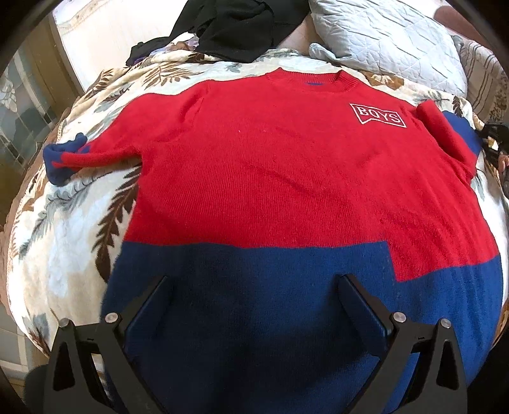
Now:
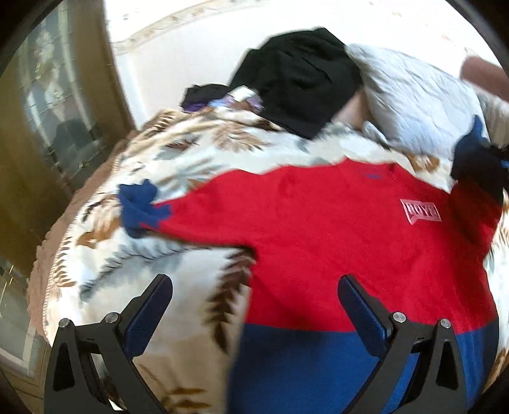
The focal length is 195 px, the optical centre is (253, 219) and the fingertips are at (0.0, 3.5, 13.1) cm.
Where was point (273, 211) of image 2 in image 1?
[181, 122]
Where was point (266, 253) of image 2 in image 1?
[153, 158]
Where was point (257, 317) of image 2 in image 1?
[136, 233]
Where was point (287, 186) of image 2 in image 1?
[202, 99]
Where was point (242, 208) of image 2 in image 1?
[147, 125]
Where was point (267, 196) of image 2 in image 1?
[177, 110]
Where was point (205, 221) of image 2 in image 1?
[111, 147]
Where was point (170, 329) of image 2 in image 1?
[68, 263]
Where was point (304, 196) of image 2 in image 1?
[221, 105]
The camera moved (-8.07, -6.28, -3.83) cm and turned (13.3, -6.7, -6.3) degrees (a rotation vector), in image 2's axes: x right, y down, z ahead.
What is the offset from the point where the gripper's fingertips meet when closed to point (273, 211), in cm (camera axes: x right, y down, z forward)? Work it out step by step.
Match in image 1: (181, 122)
Lens distortion: too large to triangulate
Depth by eye: about 26.2 cm
Right of the camera = (x - centre x) * depth / focal length = (273 - 253) * 26.2 / 195 = 2.7 cm
Down from the camera = (y - centre y) * depth / focal length = (211 - 219) * 26.2 / 195 = -1.1 cm
From the fingertips = (right, down, depth) - fingertips = (2.7, -1.1, 26.2) - (0.0, 3.5, 13.1) = (2.7, -4.6, 13.1) cm
Would closing now pinch that exact spot? no
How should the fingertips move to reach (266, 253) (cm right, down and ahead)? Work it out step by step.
Match in image 1: (153, 158)
Lens distortion: too large to triangulate
Depth by eye: about 21.1 cm
Right of the camera = (x - centre x) * depth / focal length = (266 - 253) * 21.1 / 195 = 1.4 cm
Down from the camera = (y - centre y) * depth / focal length = (253 - 219) * 21.1 / 195 = 3.7 cm
From the fingertips = (right, down, depth) - fingertips = (1.4, 3.7, 21.1) - (0.0, 3.5, 13.1) = (1.4, 0.2, 8.0) cm
Would closing now pinch that exact spot? no
